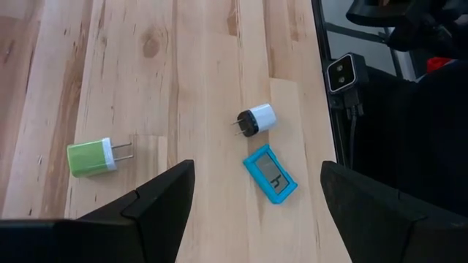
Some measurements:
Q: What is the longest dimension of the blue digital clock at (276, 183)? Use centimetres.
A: 6.2 cm
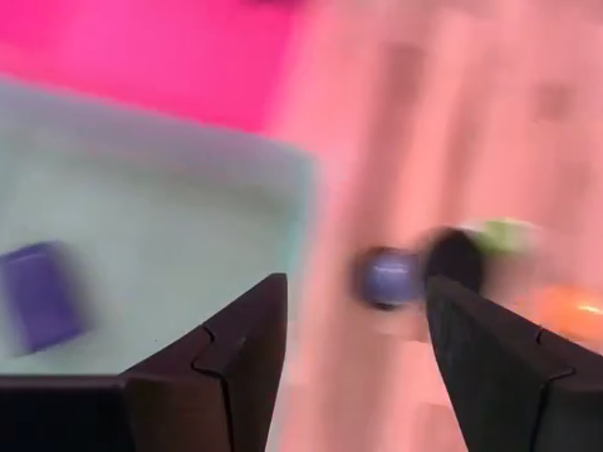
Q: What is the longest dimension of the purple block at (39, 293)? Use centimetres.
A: 6.3 cm
